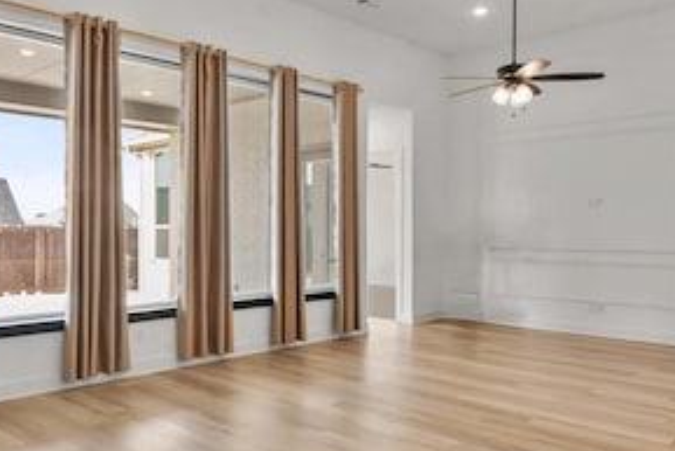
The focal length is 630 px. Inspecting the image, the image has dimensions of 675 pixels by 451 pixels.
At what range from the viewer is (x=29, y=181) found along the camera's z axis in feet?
14.4

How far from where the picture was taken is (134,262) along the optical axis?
5094mm

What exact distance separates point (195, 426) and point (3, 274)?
1.81 meters

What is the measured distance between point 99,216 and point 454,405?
2.79m

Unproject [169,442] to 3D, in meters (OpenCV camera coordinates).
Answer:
(-0.93, 1.19, 3.35)

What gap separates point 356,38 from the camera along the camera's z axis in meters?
7.05

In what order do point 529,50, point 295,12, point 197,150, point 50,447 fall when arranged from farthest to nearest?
point 529,50 → point 295,12 → point 197,150 → point 50,447

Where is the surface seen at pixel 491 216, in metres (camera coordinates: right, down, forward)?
(1.85, -0.11, 8.06)

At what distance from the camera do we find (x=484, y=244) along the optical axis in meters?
8.10

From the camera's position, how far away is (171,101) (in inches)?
212

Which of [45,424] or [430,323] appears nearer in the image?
[45,424]

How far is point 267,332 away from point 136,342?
146 centimetres

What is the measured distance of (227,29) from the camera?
561cm

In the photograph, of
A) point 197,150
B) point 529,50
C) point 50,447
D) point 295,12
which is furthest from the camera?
point 529,50

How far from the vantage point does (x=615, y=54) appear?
717 cm

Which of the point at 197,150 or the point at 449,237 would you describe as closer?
the point at 197,150

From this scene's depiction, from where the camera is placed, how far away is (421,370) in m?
5.27

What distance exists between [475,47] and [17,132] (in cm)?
578

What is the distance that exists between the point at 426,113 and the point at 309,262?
8.42 feet

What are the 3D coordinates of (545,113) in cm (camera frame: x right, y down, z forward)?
(235, -129, 760)

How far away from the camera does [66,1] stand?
440cm

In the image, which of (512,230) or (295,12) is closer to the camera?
(295,12)

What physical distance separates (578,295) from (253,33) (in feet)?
15.0
